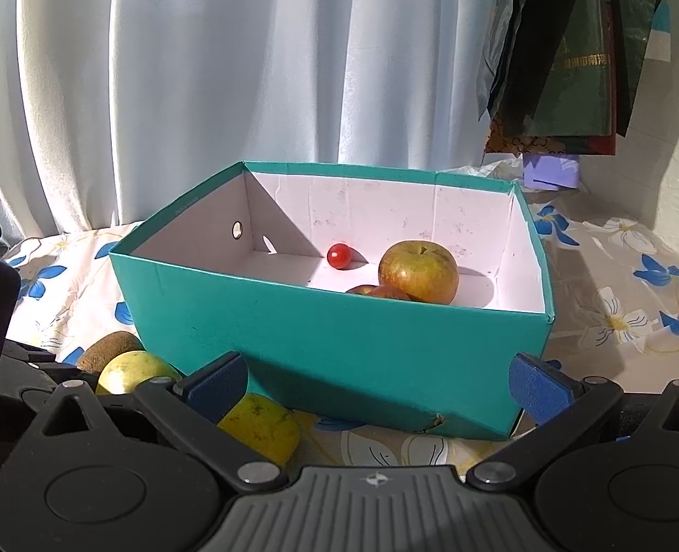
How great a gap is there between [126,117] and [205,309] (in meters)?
0.387

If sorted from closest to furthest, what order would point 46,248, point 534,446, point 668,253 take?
point 534,446
point 668,253
point 46,248

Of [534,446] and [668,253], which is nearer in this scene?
[534,446]

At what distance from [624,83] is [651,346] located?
28.4 centimetres

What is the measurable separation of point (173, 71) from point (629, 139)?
0.679 metres

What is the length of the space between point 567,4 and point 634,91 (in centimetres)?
12.1

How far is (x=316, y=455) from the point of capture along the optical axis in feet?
0.793

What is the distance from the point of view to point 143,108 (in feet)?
1.553

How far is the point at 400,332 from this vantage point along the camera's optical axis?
207 mm

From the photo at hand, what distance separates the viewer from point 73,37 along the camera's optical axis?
384 mm

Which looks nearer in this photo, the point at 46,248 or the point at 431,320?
the point at 431,320

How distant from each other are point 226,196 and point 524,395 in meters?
0.357

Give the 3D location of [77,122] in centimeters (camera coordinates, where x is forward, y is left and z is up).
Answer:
(45.1, 37.8, 20.9)

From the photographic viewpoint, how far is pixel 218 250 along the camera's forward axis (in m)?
0.403

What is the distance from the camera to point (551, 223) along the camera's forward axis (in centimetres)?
48.7

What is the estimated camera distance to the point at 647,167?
1.484ft

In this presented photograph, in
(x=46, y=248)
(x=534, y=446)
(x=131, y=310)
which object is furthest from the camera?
(x=46, y=248)

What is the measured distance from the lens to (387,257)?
34.8cm

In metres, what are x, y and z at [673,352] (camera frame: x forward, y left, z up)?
(0.276, -0.312, -0.078)

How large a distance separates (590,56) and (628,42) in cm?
6.2

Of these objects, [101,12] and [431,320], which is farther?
[101,12]

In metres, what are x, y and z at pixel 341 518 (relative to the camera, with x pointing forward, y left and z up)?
(0.048, 0.000, -0.033)

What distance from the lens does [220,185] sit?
0.387 meters
